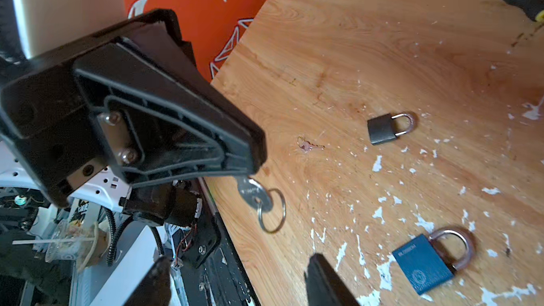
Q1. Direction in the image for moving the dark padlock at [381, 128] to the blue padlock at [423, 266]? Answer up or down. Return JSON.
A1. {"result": "down"}

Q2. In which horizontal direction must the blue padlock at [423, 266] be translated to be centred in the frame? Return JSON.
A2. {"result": "left"}

